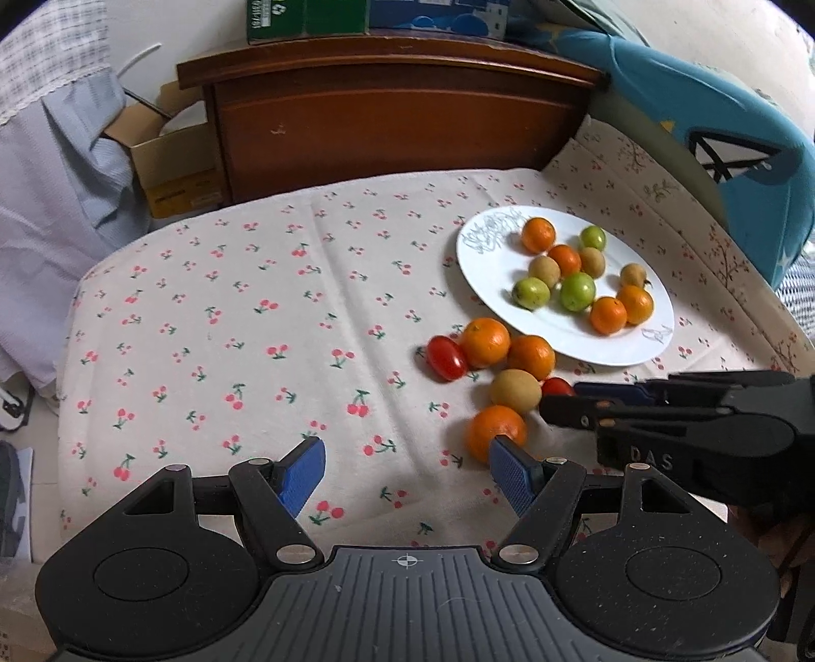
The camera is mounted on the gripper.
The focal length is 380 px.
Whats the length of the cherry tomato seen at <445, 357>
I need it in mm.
30 millimetres

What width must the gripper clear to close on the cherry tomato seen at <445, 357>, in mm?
21 millimetres

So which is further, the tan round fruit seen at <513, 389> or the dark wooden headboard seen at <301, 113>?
the dark wooden headboard

